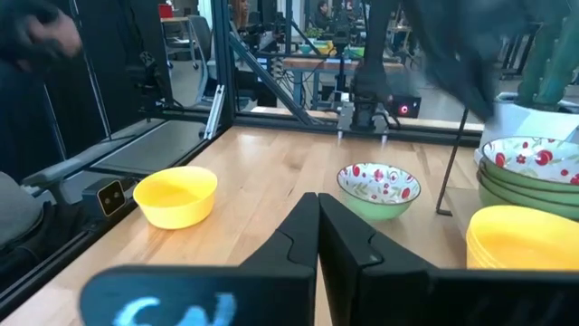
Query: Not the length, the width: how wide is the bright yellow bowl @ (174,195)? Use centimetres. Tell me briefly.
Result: About 11.0 cm.
